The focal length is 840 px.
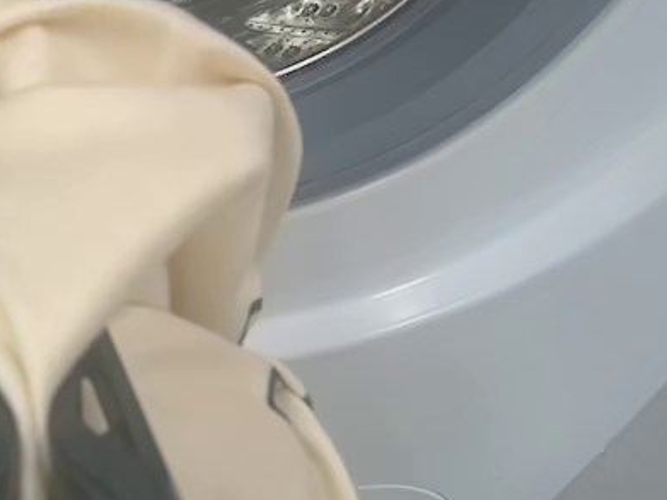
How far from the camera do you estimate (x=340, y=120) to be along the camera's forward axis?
0.326 m

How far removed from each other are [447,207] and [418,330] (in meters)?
0.051

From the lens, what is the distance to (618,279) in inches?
14.73

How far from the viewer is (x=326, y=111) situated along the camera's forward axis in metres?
0.330

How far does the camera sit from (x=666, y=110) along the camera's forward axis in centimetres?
34.1

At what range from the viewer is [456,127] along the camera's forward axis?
0.328m

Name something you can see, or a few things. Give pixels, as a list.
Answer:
- cream-yellow garment [60, 193]

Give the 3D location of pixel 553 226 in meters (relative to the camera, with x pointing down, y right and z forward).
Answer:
(-0.010, 0.079, 0.359)

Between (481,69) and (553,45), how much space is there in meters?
0.023

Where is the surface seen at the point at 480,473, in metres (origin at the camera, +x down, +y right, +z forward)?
(0.104, 0.064, 0.447)

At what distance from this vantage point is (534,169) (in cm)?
35.1

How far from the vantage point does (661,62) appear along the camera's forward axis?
12.96 inches

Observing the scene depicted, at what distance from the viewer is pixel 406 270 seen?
0.365 metres
